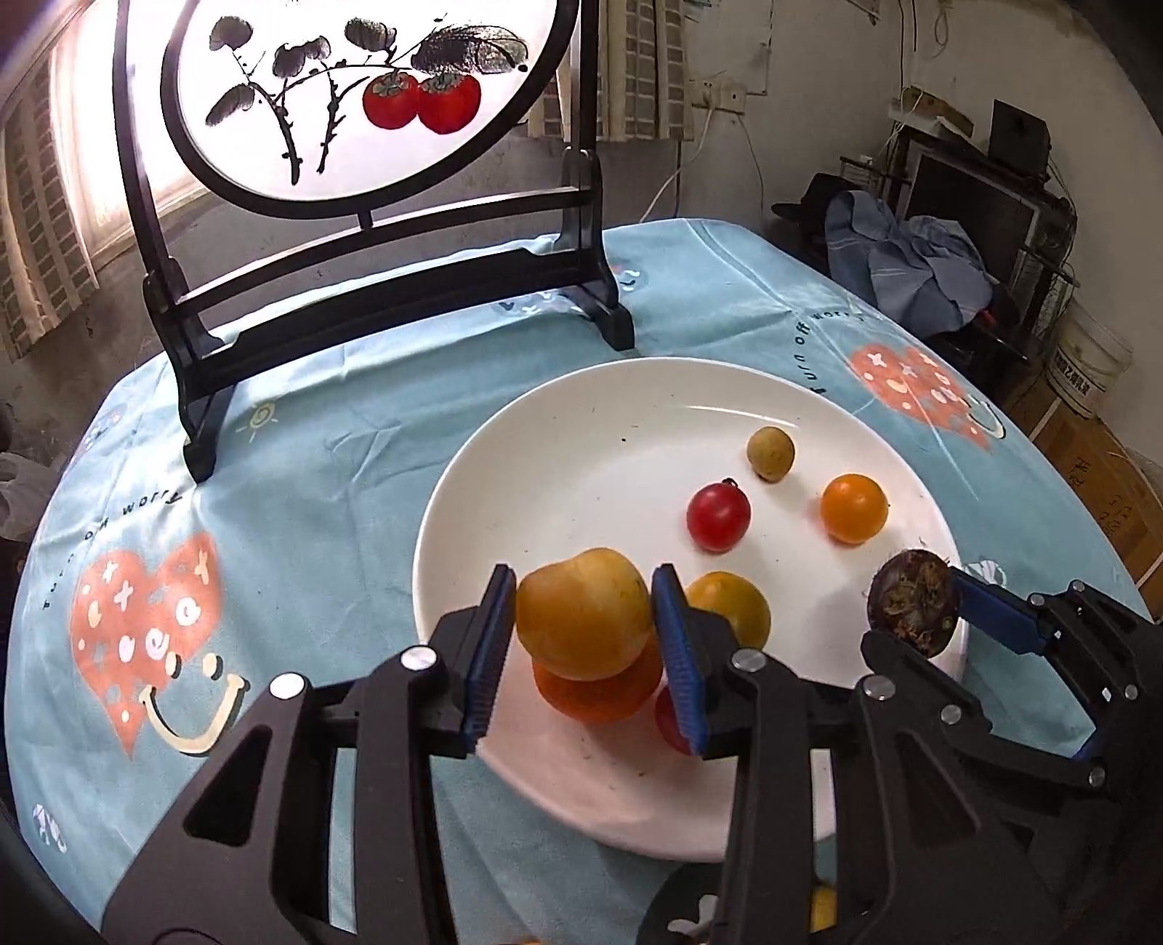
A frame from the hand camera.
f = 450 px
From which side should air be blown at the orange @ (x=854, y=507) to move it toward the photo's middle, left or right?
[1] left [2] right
2
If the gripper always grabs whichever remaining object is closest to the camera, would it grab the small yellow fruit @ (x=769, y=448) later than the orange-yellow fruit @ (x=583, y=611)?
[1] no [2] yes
2
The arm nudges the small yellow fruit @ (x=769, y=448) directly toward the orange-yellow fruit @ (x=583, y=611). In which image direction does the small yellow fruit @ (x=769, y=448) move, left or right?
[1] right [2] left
2
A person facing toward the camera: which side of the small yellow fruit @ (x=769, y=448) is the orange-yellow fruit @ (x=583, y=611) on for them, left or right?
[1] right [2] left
1
